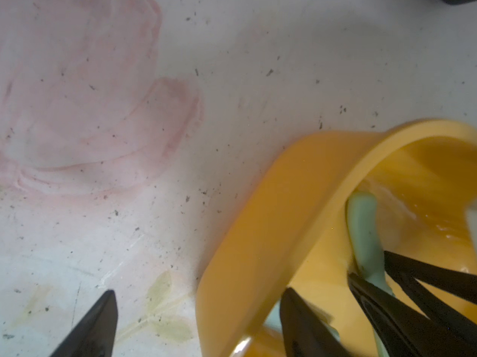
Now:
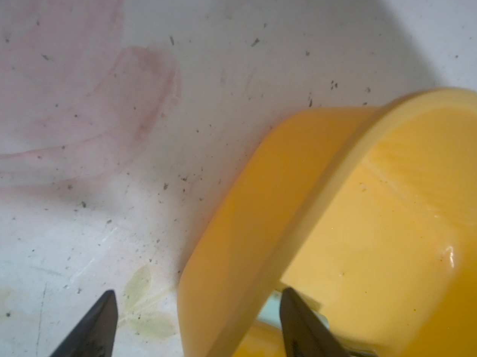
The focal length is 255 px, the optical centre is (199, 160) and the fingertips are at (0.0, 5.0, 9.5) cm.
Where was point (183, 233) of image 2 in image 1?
[202, 242]
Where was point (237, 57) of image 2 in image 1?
[253, 85]
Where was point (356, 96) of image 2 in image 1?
[364, 120]
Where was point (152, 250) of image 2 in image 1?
[174, 256]
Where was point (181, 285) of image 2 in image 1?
[199, 291]
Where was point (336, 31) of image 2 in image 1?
[344, 62]
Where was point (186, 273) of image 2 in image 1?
[204, 279]
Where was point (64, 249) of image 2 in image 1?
[97, 252]
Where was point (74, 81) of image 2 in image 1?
[114, 107]
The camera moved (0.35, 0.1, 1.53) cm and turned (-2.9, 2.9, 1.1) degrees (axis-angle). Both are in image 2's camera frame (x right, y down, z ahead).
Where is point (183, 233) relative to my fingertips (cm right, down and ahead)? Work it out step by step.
In image 1: (202, 242)
Lens distortion: small
Corrected for the turn = (202, 242) rotated by (2.9, -2.9, -1.1) degrees = (191, 228)
Parallax in x = 191 - 183 = 8 px, too small to triangulate
Estimated depth ~ 13.7 cm
Right of the camera ~ -0.9 cm
Down from the camera ~ 3.7 cm
From the fingertips = (right, down, depth) - fingertips = (-0.9, 3.7, 13.7) - (0.0, 5.0, 9.5) = (-0.9, -1.3, 4.2) cm
Between the fingers? no
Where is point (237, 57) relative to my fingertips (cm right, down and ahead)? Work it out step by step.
In image 1: (253, 85)
Lens distortion: small, but non-square pixels can throw off triangulation
Estimated depth ~ 12.3 cm
Right of the camera ~ 1.8 cm
Down from the camera ~ -4.7 cm
From the fingertips = (right, down, depth) - fingertips = (1.8, -4.7, 12.3) - (0.0, 5.0, 9.5) = (1.8, -9.7, 2.8) cm
Between the fingers? no
